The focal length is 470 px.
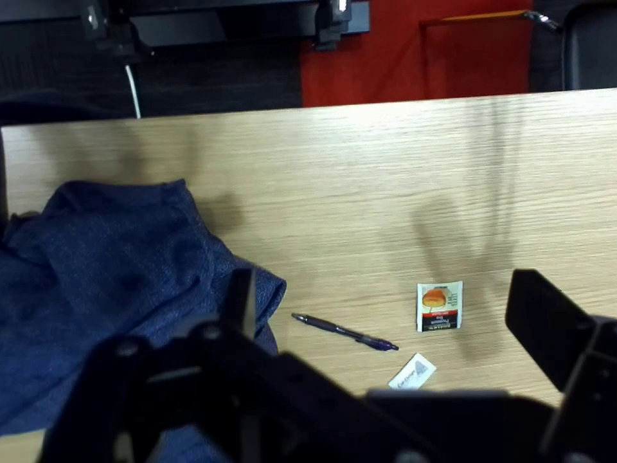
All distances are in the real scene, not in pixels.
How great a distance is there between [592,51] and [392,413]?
1.01m

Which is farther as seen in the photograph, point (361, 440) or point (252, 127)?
point (252, 127)

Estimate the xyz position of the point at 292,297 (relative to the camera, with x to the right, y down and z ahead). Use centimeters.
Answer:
(-1.9, 8.0, 57.1)

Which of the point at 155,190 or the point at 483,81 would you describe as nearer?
the point at 155,190

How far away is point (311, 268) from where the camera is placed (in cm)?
56.5

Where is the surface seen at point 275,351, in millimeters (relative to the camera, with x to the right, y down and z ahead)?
(-41, 146, 573)

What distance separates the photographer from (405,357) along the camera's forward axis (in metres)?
0.61

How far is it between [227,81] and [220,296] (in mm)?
981

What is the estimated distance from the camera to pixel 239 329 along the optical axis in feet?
0.41

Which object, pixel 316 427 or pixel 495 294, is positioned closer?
pixel 316 427

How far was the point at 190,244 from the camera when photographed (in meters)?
0.47

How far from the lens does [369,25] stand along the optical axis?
1322mm

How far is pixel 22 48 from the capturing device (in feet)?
3.99

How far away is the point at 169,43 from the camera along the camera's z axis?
109.3 centimetres

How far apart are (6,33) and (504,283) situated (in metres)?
1.33

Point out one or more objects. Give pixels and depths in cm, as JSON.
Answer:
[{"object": "pen", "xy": [344, 332], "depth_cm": 58.6}, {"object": "small white packet", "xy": [412, 371], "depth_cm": 61.5}, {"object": "tea packet", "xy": [440, 305], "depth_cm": 59.8}]

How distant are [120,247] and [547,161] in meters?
0.49

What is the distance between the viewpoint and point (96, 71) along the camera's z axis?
4.106ft
